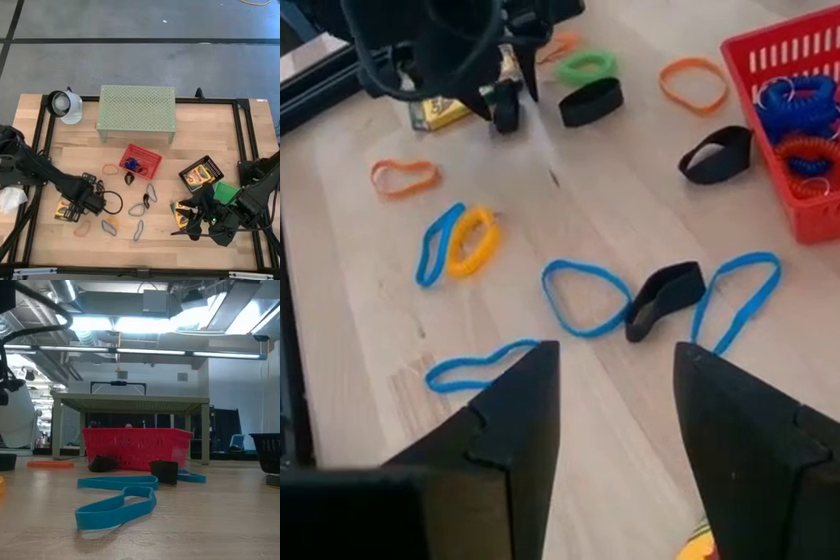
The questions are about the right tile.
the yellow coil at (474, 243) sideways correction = Left by 88 mm.
